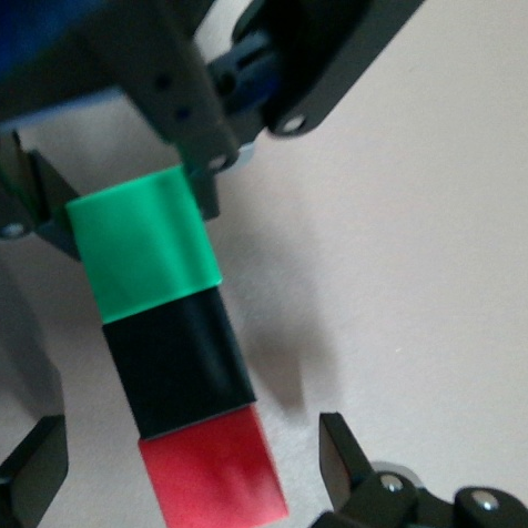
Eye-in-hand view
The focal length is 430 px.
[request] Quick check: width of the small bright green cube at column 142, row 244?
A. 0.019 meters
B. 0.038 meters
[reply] B
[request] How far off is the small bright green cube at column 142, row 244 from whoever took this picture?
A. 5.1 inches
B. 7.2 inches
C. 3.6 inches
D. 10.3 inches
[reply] A
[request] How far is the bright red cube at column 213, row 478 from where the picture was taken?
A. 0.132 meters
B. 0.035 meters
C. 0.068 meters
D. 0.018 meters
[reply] A
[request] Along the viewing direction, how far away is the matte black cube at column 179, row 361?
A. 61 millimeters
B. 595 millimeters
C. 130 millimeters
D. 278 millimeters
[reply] C
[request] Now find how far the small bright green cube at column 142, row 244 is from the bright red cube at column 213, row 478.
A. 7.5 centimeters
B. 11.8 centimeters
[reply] A
